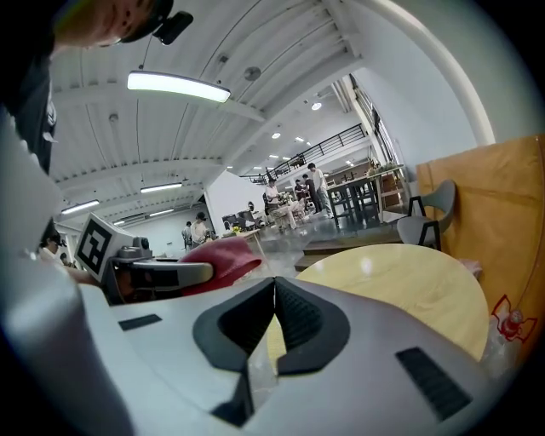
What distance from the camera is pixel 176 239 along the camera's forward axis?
14.838ft

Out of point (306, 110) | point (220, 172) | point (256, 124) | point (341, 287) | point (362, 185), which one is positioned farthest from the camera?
point (306, 110)

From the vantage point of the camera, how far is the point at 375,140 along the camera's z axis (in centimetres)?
415.8

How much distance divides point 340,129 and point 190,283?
770.1 cm

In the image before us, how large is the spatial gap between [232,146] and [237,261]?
3.46m

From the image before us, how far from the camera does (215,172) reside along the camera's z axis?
12.971 feet

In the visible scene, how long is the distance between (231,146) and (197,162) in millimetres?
1003

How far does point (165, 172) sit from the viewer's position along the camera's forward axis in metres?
2.83

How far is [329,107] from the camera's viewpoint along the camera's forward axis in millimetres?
4998

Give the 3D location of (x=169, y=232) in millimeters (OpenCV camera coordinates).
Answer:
(-4319, 813, 4379)

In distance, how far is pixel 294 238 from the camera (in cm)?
282.7

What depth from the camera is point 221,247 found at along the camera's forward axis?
182 mm

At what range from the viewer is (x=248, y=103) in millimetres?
1829

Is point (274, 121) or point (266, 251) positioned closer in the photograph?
point (274, 121)

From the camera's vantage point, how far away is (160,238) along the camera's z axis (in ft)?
13.49

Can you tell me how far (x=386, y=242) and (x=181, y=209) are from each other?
6445 millimetres

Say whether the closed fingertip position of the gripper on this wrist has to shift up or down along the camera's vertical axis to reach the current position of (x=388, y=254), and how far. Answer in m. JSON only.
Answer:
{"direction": "down", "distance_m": 0.107}

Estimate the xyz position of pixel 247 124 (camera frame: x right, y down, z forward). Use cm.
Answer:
(-58.9, -191.5, 243.3)

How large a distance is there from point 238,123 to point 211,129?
0.57m

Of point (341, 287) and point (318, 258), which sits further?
point (318, 258)

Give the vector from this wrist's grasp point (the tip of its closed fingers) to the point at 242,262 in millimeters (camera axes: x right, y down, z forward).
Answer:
(-42, 23, 75)

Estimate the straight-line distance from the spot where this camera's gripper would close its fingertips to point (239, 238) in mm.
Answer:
126

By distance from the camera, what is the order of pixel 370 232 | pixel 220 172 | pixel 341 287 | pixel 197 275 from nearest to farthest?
1. pixel 197 275
2. pixel 341 287
3. pixel 370 232
4. pixel 220 172

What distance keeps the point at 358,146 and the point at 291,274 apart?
6.56 m

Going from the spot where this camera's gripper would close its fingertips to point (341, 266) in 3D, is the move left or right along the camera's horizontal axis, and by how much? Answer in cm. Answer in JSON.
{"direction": "right", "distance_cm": 27.3}

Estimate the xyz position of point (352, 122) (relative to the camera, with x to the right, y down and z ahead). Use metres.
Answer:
(3.913, -4.499, 4.969)

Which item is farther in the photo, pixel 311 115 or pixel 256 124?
pixel 311 115
